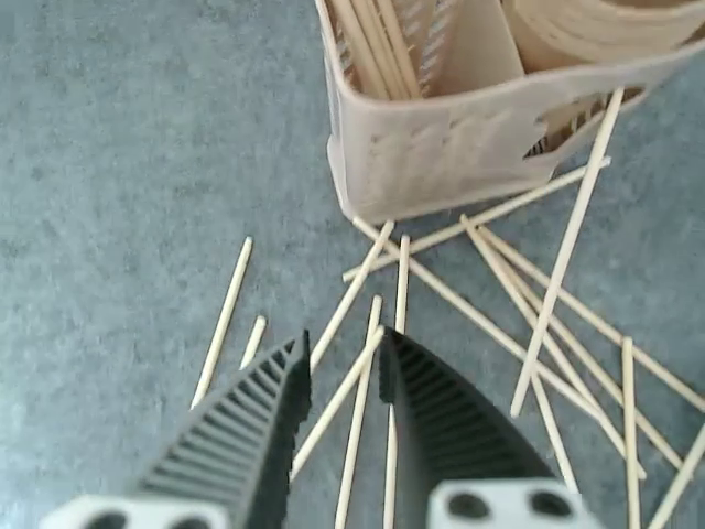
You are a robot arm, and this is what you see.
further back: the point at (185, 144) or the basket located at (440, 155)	the point at (185, 144)
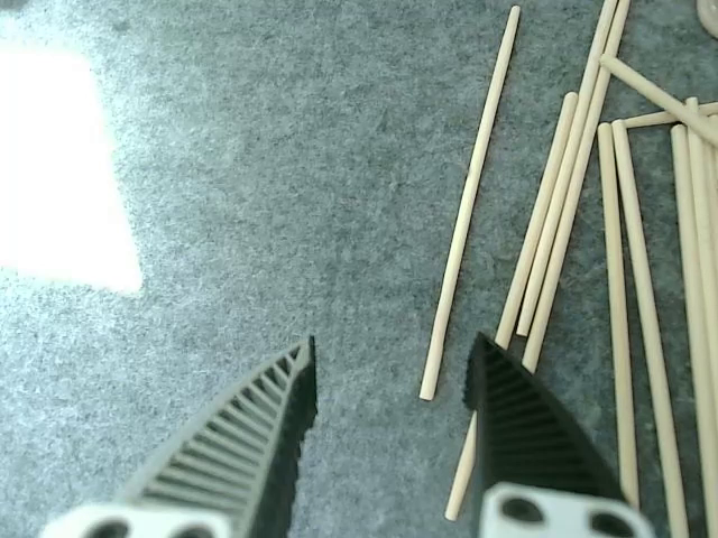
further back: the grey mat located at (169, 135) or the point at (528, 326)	the grey mat located at (169, 135)
